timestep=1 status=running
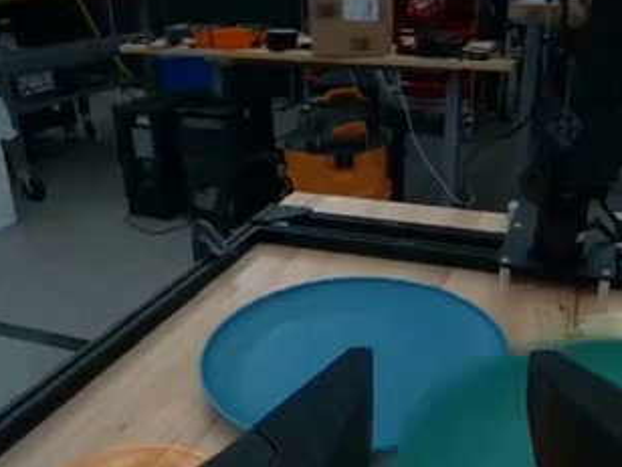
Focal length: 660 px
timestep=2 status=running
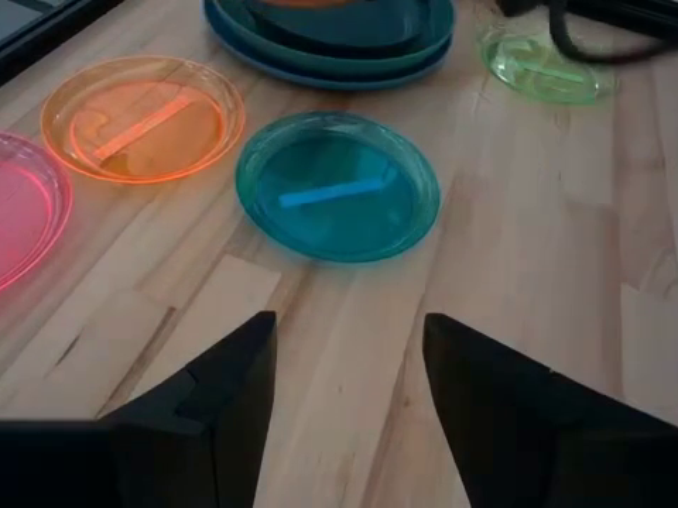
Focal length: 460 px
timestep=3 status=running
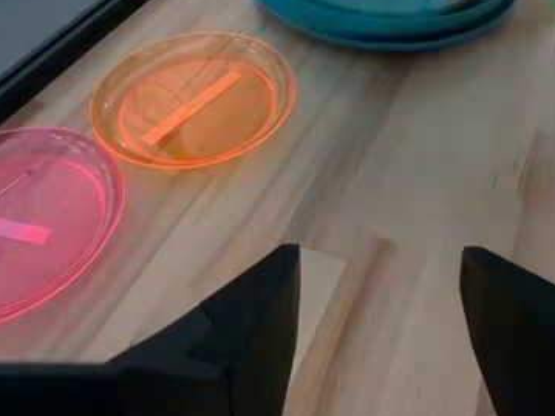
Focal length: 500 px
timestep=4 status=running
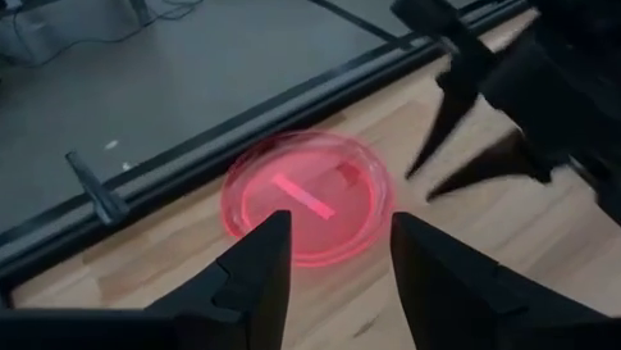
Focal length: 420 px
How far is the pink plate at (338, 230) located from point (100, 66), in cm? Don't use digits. two hundred twenty-three centimetres
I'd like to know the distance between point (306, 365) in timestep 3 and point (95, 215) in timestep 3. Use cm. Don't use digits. eighteen centimetres
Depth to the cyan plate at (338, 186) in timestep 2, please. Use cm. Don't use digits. thirty-seven centimetres
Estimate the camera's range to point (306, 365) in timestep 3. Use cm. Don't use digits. twenty-seven centimetres
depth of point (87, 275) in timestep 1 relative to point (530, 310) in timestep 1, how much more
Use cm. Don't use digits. two hundred twenty-one centimetres
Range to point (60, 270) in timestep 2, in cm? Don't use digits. twenty-eight centimetres
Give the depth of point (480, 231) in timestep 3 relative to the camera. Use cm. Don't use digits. thirty-one centimetres
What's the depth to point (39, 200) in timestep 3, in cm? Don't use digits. thirty-six centimetres
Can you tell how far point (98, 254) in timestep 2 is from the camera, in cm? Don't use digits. thirty centimetres
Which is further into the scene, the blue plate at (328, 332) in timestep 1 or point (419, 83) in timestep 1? point (419, 83) in timestep 1
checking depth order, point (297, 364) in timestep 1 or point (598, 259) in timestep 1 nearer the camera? point (297, 364) in timestep 1
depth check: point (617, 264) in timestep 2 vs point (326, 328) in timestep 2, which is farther point (617, 264) in timestep 2
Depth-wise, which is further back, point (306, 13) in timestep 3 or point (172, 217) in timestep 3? point (306, 13) in timestep 3
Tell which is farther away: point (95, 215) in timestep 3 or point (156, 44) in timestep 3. point (156, 44) in timestep 3
